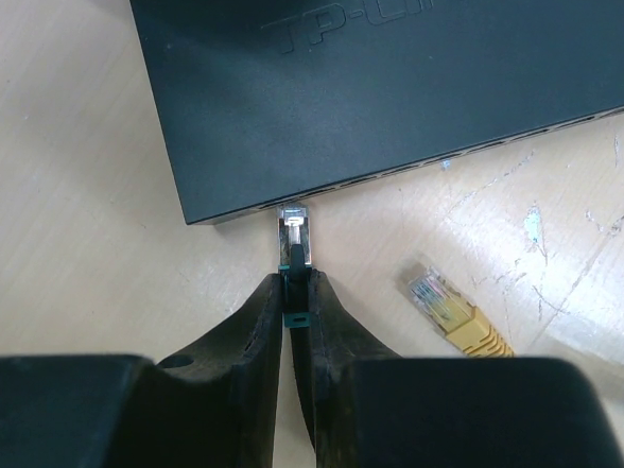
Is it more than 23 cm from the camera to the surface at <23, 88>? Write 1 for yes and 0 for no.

0

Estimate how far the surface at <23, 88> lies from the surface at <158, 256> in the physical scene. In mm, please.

Straight line: 87 mm.

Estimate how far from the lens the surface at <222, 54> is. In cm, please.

It's roughly 13 cm from the lens.

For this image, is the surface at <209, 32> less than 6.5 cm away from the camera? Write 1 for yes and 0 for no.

0

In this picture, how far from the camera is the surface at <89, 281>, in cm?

It's 16 cm away.

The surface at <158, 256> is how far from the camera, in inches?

Estimated at 6 in.

